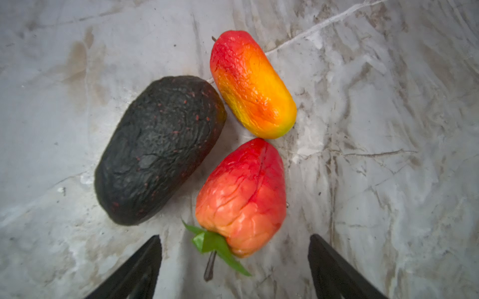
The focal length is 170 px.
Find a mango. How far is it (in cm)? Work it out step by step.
Position in the image: (251, 83)
Endpoints: (219, 37), (282, 135)
Size in pixels = sqrt((282 - 219)^2 + (135 - 37)^2) = 117 px
True size: about 7.7 cm
Distance from the camera = focal length * true size / size in pixels = 170 * 7.7 / 117 = 11.2 cm
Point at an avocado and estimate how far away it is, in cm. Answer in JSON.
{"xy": [158, 150], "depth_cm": 8.2}
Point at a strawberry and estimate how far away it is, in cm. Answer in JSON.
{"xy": [241, 197], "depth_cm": 8.7}
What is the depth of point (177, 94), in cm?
8.8
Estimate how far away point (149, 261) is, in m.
0.080
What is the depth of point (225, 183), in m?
0.090
